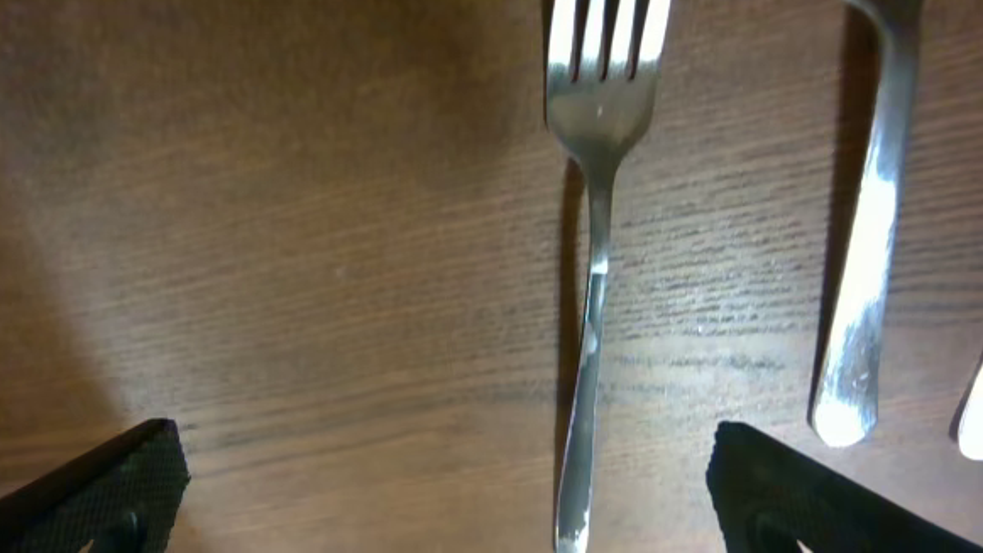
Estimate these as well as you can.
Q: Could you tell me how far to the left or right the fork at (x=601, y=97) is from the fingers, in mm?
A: 37 right
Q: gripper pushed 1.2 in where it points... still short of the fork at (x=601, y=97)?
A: yes
